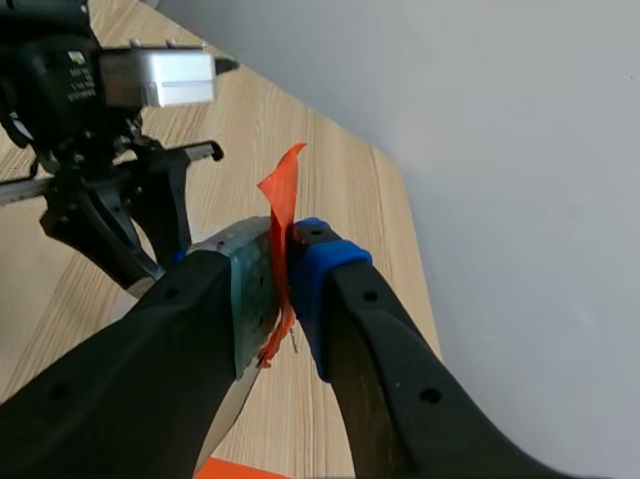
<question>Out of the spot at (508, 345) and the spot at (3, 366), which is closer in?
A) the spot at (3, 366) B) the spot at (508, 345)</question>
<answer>A) the spot at (3, 366)</answer>
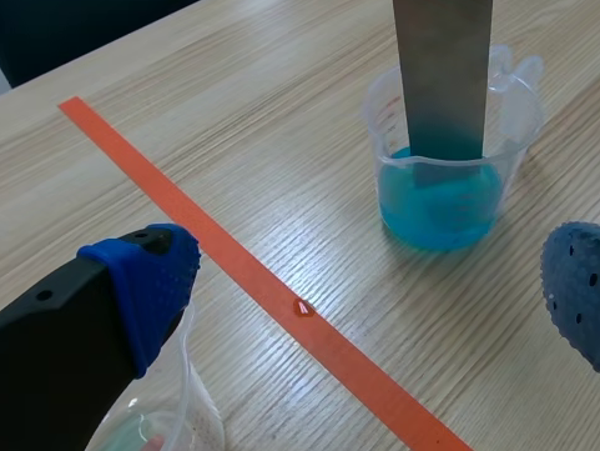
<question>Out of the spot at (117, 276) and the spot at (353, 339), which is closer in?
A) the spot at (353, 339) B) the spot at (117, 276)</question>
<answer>B) the spot at (117, 276)</answer>
